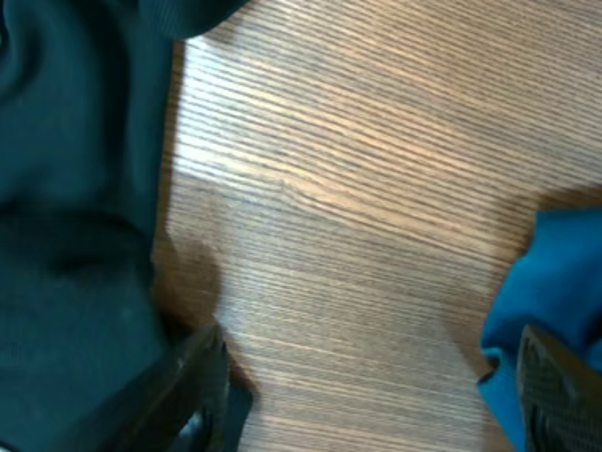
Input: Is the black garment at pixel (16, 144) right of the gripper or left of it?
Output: Left.
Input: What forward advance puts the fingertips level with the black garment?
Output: Approximately 8.7 cm.
